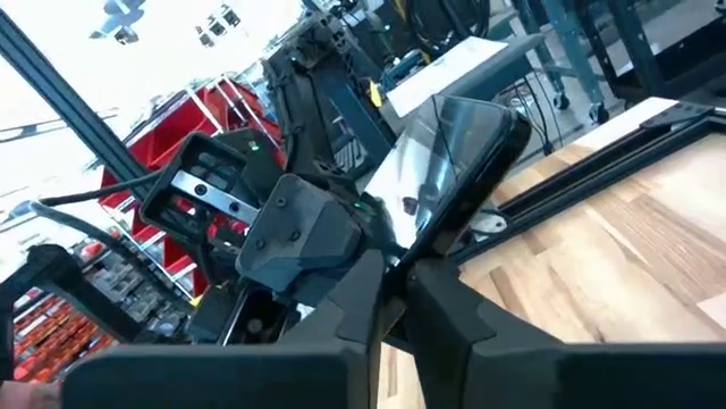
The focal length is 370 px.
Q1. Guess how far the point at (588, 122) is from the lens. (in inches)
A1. 91.1 inches

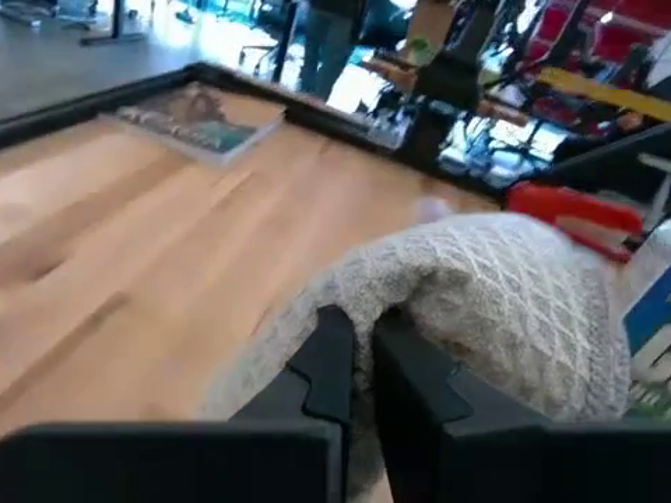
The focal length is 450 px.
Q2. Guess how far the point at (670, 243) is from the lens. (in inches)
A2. 8.4 inches

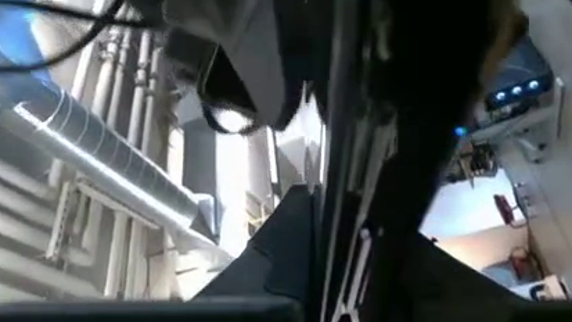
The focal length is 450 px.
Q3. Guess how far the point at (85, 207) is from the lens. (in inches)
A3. 141.3 inches

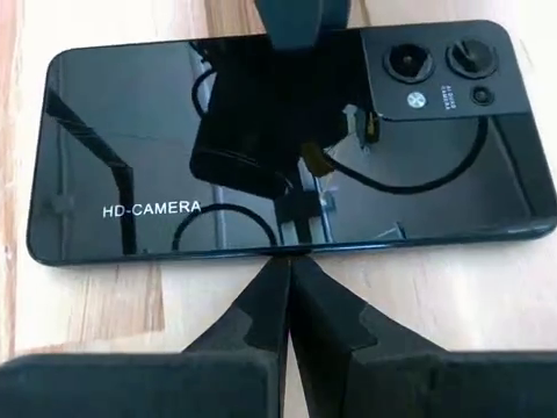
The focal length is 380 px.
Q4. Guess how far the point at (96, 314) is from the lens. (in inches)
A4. 4.4 inches

